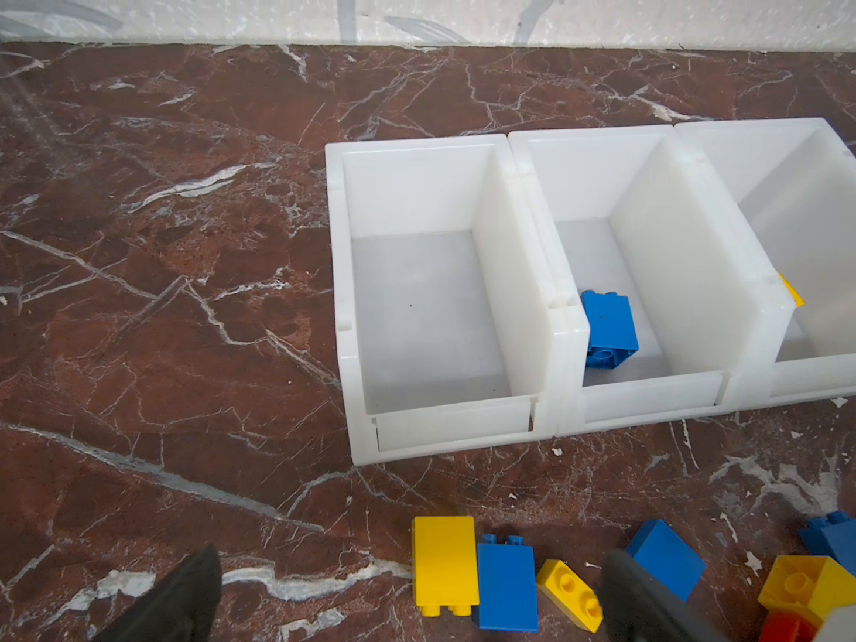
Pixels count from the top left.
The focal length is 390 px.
Would the hand remain short of the blue brick at 504,611 following a 3 cm forward move along its axis?
Yes.
In image terms, is the blue brick at 504,611 left of the end effector?
No.
Would you say the red lego at 786,633 is left or right of the gripper?
Right.
what's the in-plane offset to the yellow brick at 446,577 from the tool tip's line
Right by 2.0 cm, down by 9.8 cm.
What forward distance along the gripper's pointing direction separates the fingertips from the red lego at 786,633?
6.0 cm.
How far is the fingertip position from the blue lego at 661,552?
20.2 cm.
How much approach distance remains between the fingertips and the yellow brick at 446,577?
6.7 cm.
